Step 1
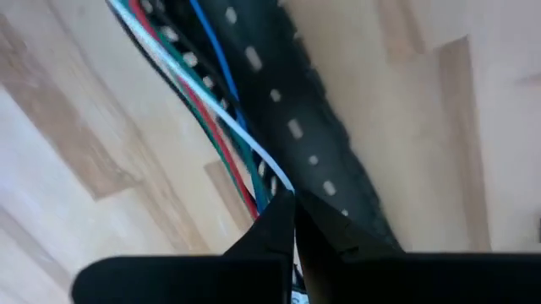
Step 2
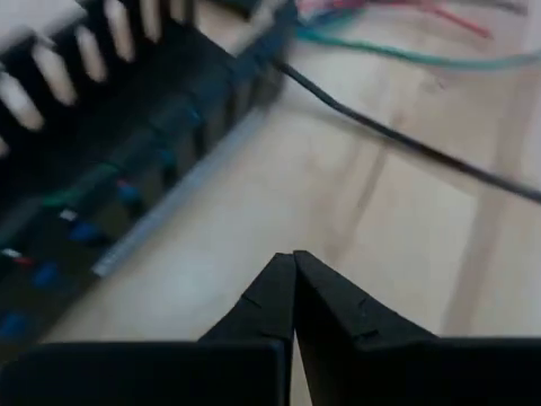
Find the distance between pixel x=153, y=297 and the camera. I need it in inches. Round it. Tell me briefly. 6 inches.
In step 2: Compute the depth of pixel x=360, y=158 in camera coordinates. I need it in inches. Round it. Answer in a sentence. Pixel x=360, y=158 sits about 7 inches away.
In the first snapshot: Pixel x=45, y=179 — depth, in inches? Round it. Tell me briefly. Approximately 8 inches.
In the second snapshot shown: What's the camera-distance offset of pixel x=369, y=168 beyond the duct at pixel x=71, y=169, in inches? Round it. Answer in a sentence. The gap is 1 inch.
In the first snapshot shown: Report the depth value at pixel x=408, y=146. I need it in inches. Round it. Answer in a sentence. It's 7 inches away.
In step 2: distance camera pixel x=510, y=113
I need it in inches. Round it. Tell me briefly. Approximately 8 inches.
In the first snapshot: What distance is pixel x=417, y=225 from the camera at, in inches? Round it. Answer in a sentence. That's 9 inches.
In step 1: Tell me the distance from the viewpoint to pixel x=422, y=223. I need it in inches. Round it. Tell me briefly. Estimated at 8 inches.
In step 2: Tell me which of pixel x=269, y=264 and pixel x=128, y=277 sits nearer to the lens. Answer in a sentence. Pixel x=269, y=264 sits closer.
